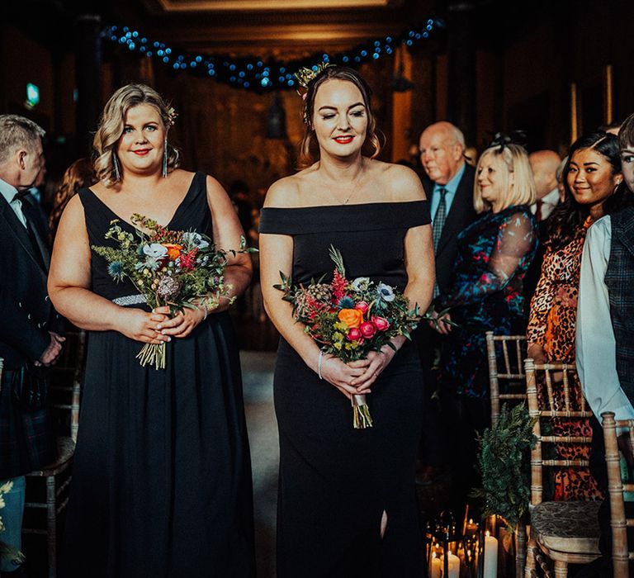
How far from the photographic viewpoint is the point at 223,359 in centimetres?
269

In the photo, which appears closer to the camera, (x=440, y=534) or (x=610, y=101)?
(x=440, y=534)

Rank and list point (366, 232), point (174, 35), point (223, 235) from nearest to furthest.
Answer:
point (366, 232) < point (223, 235) < point (174, 35)

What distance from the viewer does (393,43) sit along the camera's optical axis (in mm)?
9852

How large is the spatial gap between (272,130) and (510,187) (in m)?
10.6

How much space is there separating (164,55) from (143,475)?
8818 mm

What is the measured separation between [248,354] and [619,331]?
20.0 ft

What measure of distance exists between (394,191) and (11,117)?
5.55 feet

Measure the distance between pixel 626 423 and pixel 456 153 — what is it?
9.43 ft

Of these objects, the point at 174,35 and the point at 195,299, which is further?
the point at 174,35

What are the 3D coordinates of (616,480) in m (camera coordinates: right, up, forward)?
(0.80, -0.51, 1.99)

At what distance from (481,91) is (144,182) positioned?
36.0 feet

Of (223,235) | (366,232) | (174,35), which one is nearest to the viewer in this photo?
(366,232)

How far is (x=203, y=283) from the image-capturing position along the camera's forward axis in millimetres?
2436

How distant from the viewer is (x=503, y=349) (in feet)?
11.8

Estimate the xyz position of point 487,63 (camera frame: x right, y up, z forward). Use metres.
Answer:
(2.88, 3.80, 12.65)

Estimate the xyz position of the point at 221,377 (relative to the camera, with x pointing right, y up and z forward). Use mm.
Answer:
(-340, -317, 2670)

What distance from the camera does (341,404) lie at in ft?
7.68

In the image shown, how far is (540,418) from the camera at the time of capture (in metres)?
2.71

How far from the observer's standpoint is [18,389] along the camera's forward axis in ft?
9.29

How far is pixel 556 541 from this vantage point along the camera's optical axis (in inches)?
91.6

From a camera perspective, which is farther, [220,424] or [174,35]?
[174,35]

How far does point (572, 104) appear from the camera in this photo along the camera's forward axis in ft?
30.5
